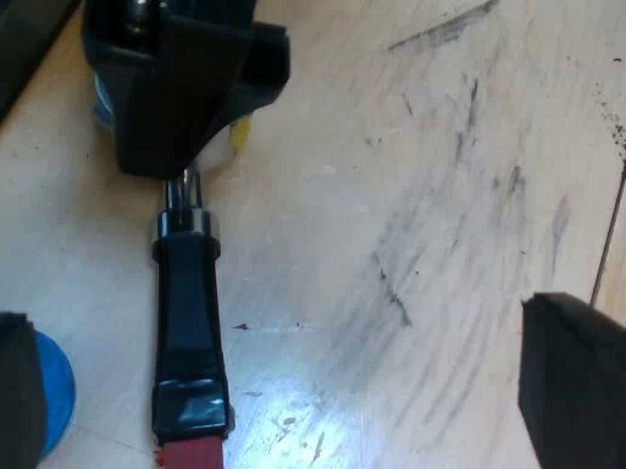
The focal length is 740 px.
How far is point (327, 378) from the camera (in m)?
0.278
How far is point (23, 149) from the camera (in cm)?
30.5
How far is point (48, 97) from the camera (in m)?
0.317
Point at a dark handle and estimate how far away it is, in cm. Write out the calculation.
Pixel: (192, 404)
Opposite edges: (191, 232), (191, 437)
Size in pixels = 437 − 232 = 205 px
Physical size ≈ 7.2 cm
Distance = focal length × physical size / size in pixels = 740 × 7.2 / 205 = 26.0 cm
